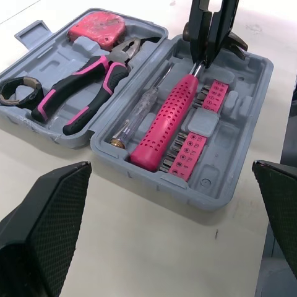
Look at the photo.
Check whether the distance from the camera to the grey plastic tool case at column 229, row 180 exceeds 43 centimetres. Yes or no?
no
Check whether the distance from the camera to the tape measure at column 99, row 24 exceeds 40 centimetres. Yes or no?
no
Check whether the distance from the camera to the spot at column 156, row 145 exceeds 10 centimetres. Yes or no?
yes
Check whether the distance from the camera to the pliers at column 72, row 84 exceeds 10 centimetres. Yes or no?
yes
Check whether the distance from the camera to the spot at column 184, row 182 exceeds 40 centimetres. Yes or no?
no
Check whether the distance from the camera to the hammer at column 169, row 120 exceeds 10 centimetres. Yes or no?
yes
